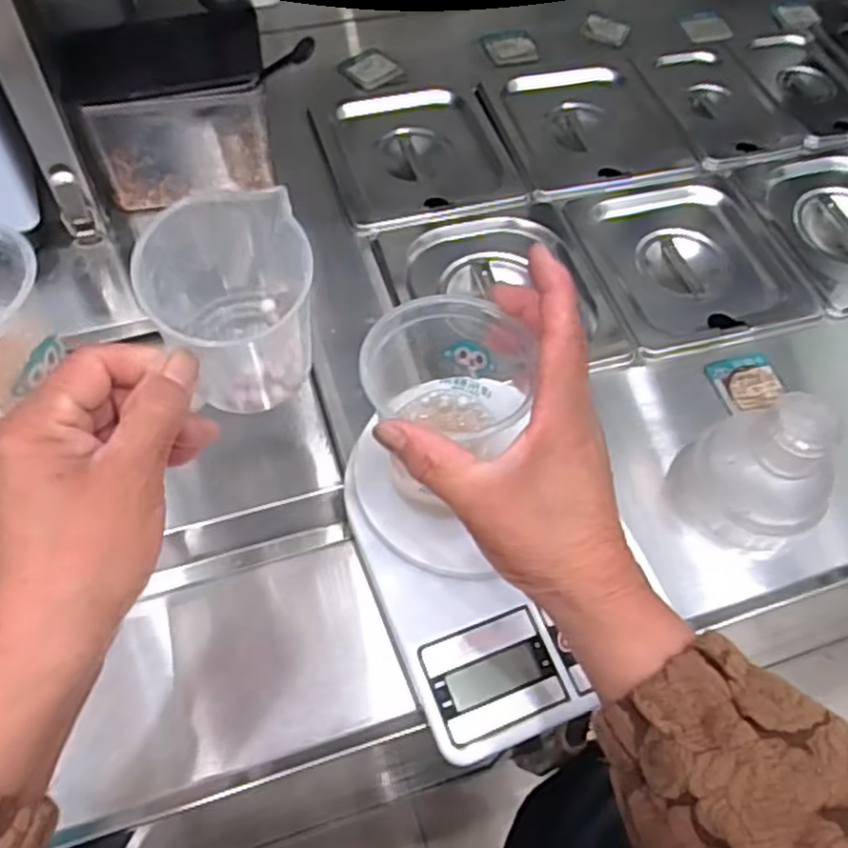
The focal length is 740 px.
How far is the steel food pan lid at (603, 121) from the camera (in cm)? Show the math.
Edge pixels: (483, 87), (696, 171)
Physical size ≈ 21.2 cm
Size in the image = √((696 − 483)² + (171 − 87)²) = 229 px
Distance from the camera = focal length × physical size ÷ size in the image = 740 × 21.2 ÷ 229 = 68.5 cm
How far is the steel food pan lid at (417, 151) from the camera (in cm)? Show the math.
Edge pixels: (309, 109), (526, 201)
Physical size ≈ 21.0 cm
Size in the image = √((526 − 309)² + (201 − 109)²) = 236 px
Distance from the camera = focal length × physical size ÷ size in the image = 740 × 21.0 ÷ 236 = 65.8 cm
